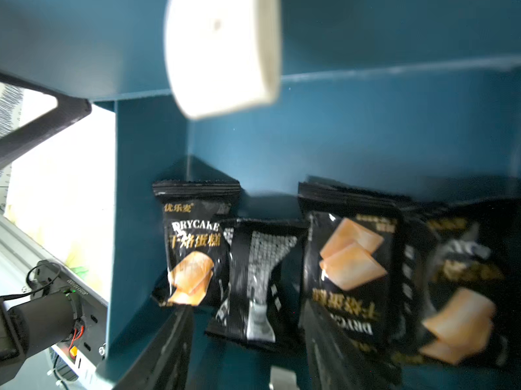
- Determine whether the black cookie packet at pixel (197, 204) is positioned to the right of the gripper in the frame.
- no
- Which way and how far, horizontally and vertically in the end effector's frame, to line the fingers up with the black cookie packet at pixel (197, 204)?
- 0.03 m left and 0.02 m up.
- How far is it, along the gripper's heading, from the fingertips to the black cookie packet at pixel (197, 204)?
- 0.05 m forward.
